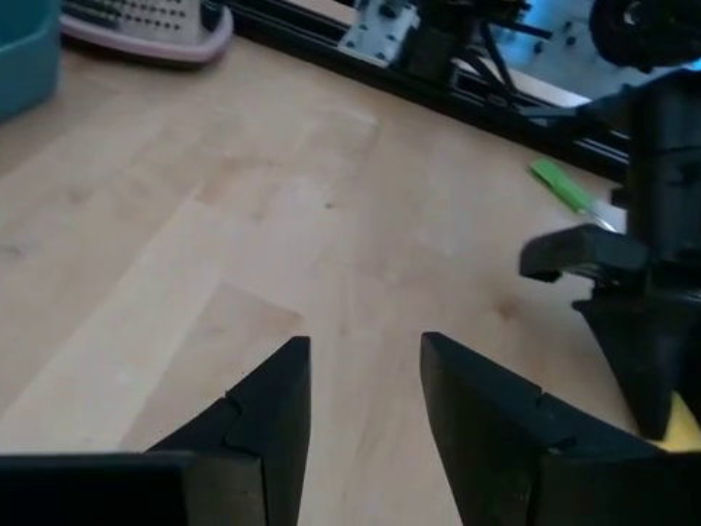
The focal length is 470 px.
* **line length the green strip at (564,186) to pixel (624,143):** 4.5 in.
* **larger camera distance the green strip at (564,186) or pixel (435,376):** The green strip at (564,186).
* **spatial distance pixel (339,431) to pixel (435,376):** 5.2 in.
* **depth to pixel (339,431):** 8.5 in.
